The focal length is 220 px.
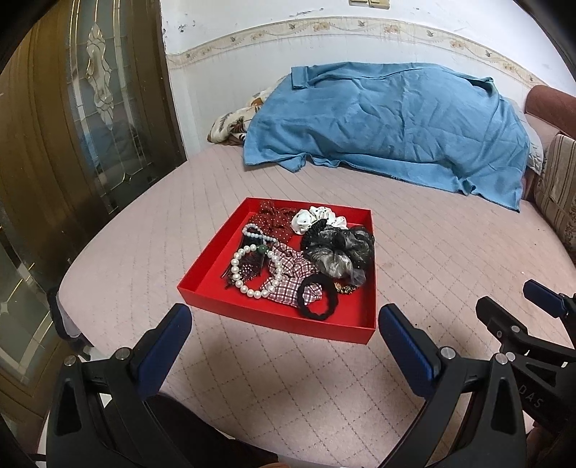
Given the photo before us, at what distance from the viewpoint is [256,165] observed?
635 millimetres

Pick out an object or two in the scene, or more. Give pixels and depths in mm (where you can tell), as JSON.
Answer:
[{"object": "dark wooden door", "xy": [53, 151]}, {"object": "white dotted scrunchie", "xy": [309, 217]}, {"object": "smaller pale bead bracelet", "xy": [253, 232]}, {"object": "white pearl bracelet", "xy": [248, 277]}, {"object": "red-checked scrunchie", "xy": [292, 277], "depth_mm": 272}, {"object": "dark red polka-dot bow", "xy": [268, 219], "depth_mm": 375}]

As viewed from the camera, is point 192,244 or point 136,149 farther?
point 136,149

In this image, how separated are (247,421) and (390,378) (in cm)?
15.2

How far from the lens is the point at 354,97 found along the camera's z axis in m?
0.58

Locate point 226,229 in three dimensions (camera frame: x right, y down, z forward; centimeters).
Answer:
(-9.7, -2.0, 35.5)

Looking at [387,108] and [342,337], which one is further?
[387,108]

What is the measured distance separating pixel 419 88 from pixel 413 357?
759 millimetres

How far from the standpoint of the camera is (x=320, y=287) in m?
0.27

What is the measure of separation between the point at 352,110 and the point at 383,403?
69.6 centimetres

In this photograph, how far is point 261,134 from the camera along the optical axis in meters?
0.66

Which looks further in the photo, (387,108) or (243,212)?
(387,108)

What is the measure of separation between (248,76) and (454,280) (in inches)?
43.33

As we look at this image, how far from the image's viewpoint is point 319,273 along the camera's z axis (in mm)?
265

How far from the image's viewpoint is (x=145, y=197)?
1.901ft

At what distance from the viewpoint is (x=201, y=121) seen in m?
1.06

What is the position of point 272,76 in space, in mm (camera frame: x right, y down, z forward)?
(-60, -748, 801)

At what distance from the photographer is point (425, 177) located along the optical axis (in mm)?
521
